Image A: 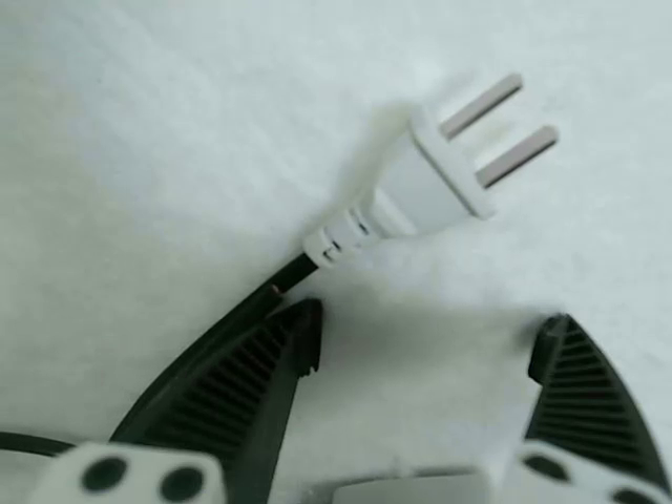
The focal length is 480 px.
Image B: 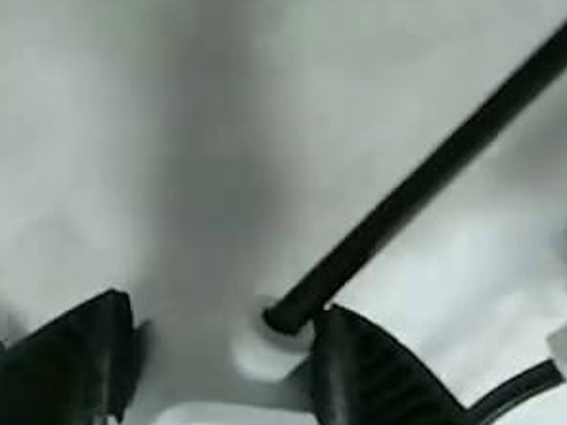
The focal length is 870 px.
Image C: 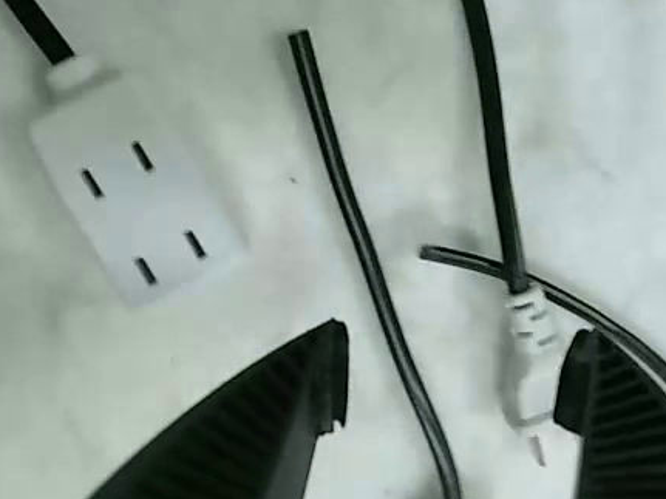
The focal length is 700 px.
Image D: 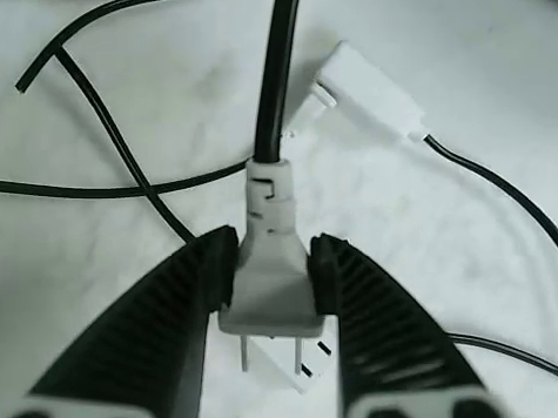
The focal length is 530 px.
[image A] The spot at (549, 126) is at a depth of 93mm.
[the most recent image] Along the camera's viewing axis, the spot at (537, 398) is 254mm out.
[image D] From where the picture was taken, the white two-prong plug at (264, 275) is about 126mm away.
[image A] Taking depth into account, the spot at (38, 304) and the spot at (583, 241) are 130mm apart.
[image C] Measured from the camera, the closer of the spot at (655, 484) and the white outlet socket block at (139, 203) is the spot at (655, 484).
